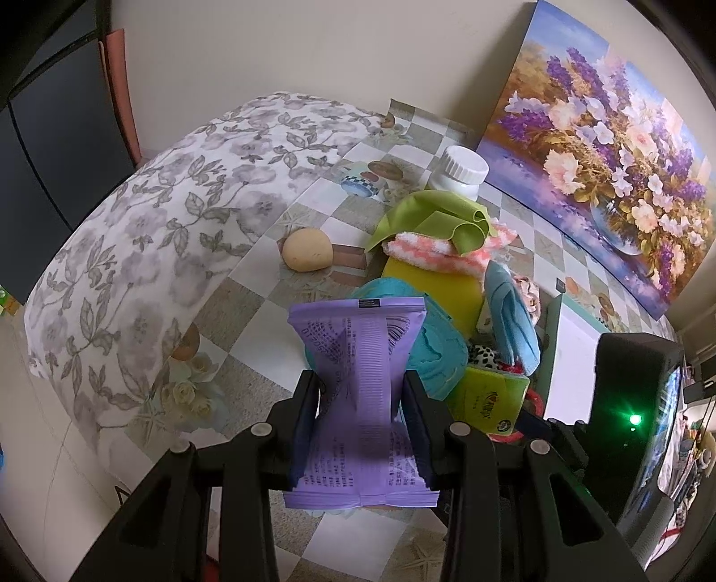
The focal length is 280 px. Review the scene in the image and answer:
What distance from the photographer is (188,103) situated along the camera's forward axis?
1.990 ft

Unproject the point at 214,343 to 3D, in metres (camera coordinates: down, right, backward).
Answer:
(0.031, -0.126, -0.219)

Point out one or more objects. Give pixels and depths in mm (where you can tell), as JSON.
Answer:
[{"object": "flowered cover", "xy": [157, 233], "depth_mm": 262}, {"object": "tan bun-shaped ball", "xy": [308, 249], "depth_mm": 258}, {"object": "flower painting", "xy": [618, 148]}]

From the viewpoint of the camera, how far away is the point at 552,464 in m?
0.054

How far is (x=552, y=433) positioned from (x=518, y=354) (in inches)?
2.70

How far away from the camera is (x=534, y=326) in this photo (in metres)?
0.279

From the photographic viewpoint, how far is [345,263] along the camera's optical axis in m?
0.277

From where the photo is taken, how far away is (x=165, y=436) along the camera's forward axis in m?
0.173

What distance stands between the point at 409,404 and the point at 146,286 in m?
0.285

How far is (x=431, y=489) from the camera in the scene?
0.066 meters

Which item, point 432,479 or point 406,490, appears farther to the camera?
point 406,490

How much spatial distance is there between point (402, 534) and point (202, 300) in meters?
0.277

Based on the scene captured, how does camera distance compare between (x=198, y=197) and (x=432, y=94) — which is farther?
(x=432, y=94)

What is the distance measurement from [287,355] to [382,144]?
37.5 cm

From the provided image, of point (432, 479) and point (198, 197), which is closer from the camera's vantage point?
point (432, 479)

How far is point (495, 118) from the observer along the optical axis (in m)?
0.323

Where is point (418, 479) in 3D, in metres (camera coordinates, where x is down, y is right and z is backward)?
(0.067, 0.024, -0.090)

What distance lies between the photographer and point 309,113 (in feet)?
1.424
